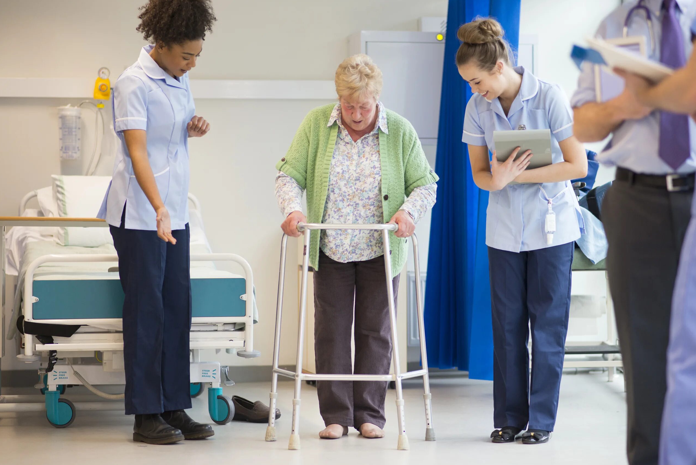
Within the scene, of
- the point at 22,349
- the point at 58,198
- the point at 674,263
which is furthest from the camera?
the point at 58,198

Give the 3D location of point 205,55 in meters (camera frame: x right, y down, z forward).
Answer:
(-0.84, -1.04, 8.96)

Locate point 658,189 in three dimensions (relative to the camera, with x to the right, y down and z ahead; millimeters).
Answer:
(626, -87, 3080)

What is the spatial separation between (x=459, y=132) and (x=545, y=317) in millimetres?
2452

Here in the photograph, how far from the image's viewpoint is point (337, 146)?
237 inches

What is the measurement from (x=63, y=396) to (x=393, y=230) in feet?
9.60

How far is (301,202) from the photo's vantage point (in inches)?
369

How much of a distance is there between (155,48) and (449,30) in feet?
9.89

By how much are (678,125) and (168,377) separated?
10.9ft

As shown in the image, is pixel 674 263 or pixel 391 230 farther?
pixel 391 230

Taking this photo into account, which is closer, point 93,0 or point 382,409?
point 382,409

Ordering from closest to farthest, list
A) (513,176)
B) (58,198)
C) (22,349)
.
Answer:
(513,176), (22,349), (58,198)

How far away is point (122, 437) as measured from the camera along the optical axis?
6.20 m

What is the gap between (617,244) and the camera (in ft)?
10.5

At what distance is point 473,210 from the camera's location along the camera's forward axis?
26.3ft

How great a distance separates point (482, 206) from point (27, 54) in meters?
2.83

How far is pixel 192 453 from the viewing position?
5.70 metres

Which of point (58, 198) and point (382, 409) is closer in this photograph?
point (382, 409)

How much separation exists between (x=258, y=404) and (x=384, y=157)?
1.53 metres

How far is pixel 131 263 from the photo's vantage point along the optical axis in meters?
5.67

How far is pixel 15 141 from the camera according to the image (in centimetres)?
872

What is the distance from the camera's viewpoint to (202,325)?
6.32 meters

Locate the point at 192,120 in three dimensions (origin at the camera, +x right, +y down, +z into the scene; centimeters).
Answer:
(-61, -44, 597)
